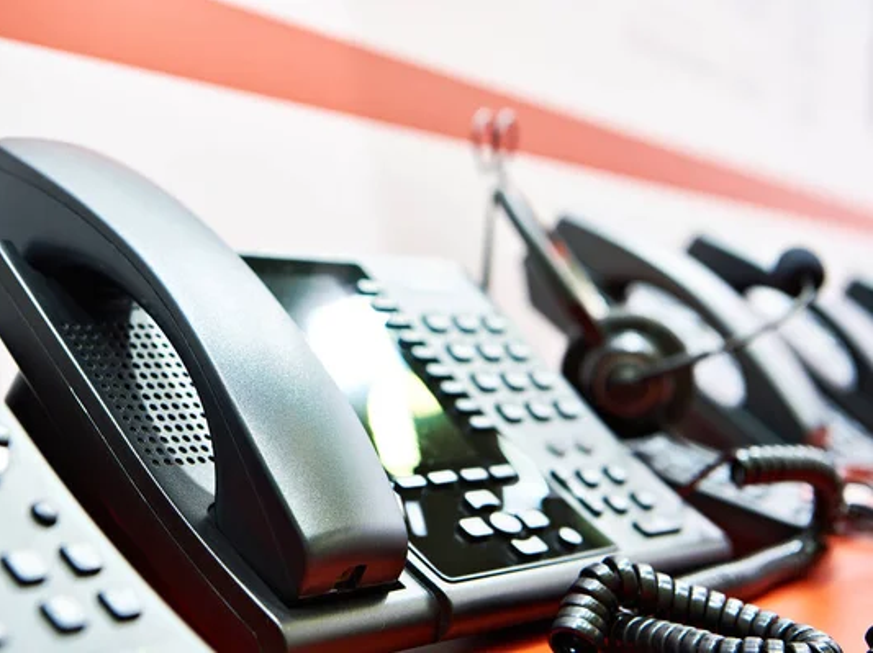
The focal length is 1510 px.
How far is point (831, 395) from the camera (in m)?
0.98
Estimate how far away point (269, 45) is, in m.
0.73
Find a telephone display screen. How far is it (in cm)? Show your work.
Pixel: (367, 365)
Endpoints: (287, 261), (446, 467)
Span in pixels = sqrt((446 - 287)^2 + (467 - 261)^2) = 260 px
Real span: about 9.5 cm
Distance from the camera = focal length * real span / span in pixels = 1510 * 9.5 / 260 = 55.2 cm
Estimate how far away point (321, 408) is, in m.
0.46
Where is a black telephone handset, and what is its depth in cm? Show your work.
Pixel: (226, 355)
Endpoints: (27, 139), (393, 581)
Span in pixels = sqrt((393 - 27)^2 + (581 - 139)^2) = 574 px
Real span: about 17.3 cm
Distance from the camera = focal length * real span / span in pixels = 1510 * 17.3 / 574 = 45.5 cm
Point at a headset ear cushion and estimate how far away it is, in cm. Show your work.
Pixel: (611, 355)
Endpoints: (574, 337), (682, 416)
Span in pixels = sqrt((682 - 574)^2 + (416 - 337)^2) = 134 px
Real span: about 6.3 cm
Distance from the camera = focal length * real span / span in pixels = 1510 * 6.3 / 134 = 71.0 cm
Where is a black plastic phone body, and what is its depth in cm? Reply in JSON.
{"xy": [172, 468], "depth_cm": 45.6}
